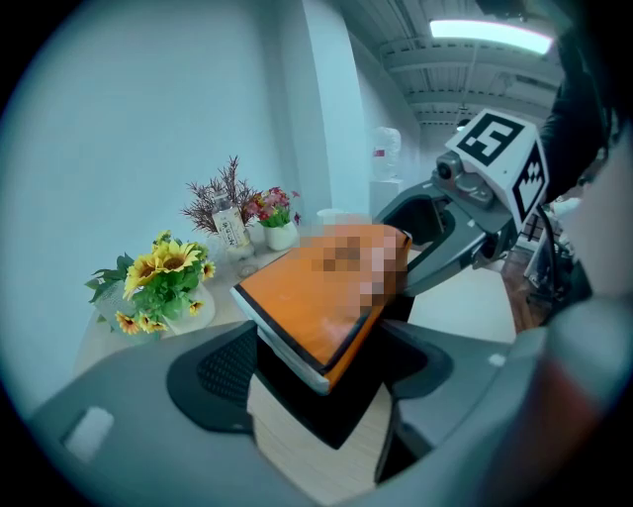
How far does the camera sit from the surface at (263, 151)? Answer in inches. 27.9 inches.
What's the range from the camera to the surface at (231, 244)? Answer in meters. 0.317 meters.
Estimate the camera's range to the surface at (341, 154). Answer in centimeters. 80.8 centimeters.
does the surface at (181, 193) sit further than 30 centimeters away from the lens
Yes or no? Yes.
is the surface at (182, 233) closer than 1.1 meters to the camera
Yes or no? Yes.
